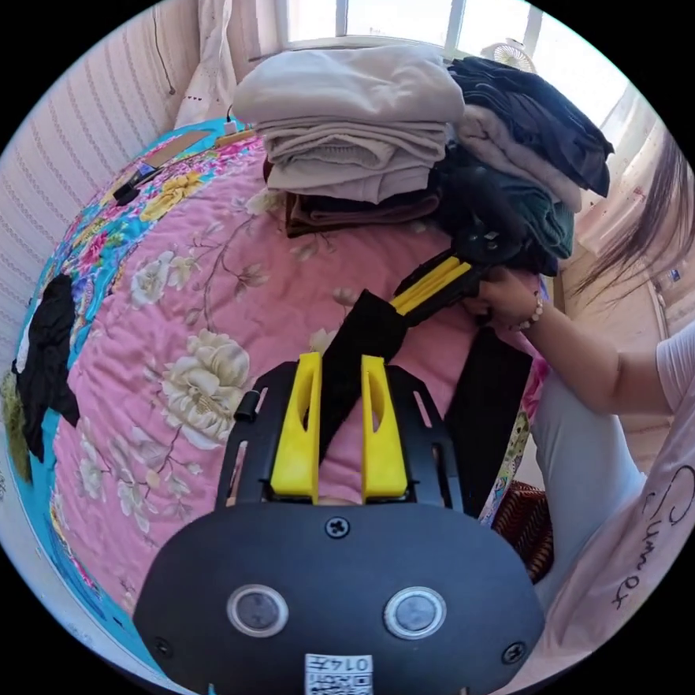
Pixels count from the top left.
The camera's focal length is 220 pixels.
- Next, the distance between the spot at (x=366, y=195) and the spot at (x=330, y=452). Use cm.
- 36.6 cm.
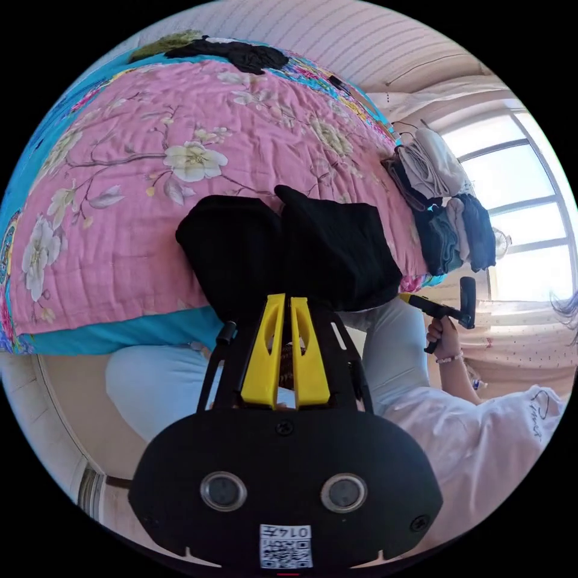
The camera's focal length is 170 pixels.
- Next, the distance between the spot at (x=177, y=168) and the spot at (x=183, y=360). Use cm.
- 29.2 cm.
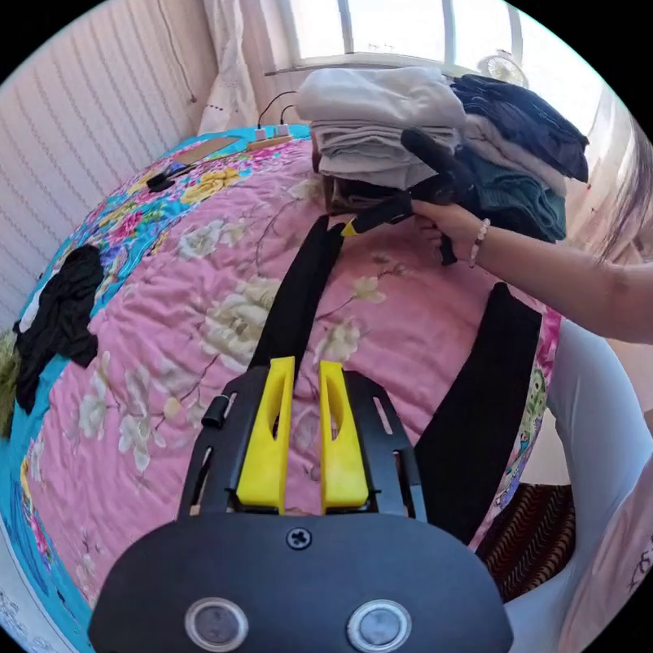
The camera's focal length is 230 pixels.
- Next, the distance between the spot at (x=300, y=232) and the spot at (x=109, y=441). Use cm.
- 53.4 cm.
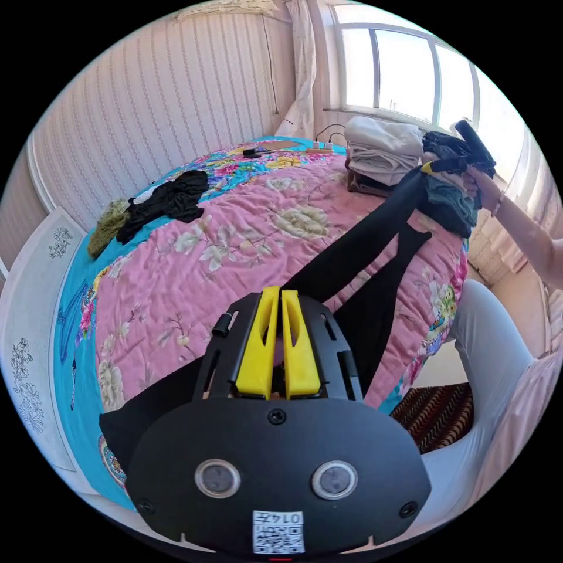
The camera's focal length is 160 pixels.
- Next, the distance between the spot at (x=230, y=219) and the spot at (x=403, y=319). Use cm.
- 55.7 cm.
